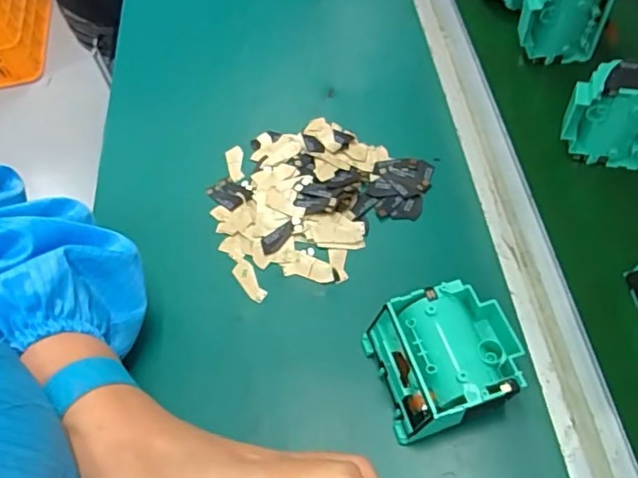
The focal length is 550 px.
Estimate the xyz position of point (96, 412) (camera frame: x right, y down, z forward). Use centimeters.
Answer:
(-10.5, 8.2, 26.1)

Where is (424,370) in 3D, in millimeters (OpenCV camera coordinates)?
(60, 74, 313)

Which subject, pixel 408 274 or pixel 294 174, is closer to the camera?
pixel 408 274

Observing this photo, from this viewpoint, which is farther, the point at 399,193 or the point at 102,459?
the point at 399,193

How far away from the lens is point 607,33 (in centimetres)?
47.6

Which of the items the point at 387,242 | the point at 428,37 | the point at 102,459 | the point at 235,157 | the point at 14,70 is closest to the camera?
the point at 102,459

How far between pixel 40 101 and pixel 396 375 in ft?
7.148

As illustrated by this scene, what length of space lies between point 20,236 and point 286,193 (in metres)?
0.189

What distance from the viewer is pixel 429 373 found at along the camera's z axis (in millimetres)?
311

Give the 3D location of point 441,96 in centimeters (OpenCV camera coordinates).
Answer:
(10.6, -12.5, 48.3)

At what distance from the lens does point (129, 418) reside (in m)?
0.262

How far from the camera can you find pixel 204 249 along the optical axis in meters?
0.419

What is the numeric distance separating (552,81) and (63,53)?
2.027 meters

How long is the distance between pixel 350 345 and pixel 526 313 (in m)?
0.117

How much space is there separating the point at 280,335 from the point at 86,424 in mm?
146

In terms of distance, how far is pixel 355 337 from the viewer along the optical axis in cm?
36.3

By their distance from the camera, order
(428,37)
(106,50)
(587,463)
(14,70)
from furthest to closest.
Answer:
(14,70) → (106,50) → (428,37) → (587,463)

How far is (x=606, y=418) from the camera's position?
32.5 cm

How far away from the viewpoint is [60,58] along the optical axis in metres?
2.070

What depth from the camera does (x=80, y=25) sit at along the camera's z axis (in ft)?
3.326

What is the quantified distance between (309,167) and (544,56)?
0.774 feet

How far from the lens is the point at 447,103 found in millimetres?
475
